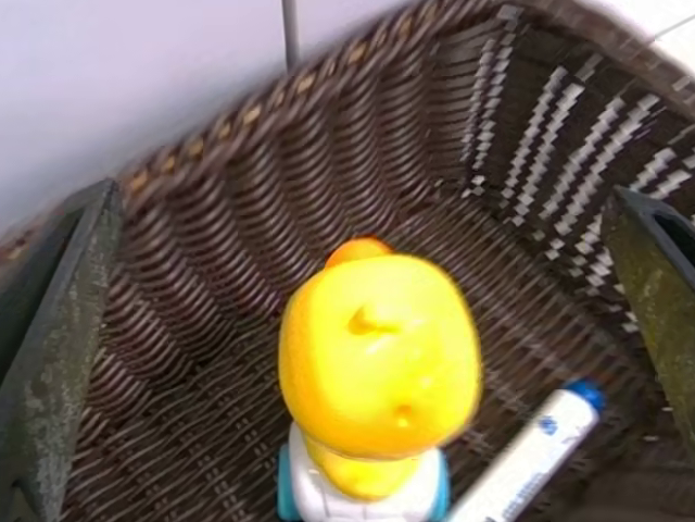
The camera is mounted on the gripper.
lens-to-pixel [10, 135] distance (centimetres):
19.1
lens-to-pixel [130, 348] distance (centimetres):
25.7
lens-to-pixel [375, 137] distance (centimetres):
26.7
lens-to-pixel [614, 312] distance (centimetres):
29.0
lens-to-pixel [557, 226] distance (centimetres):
29.2
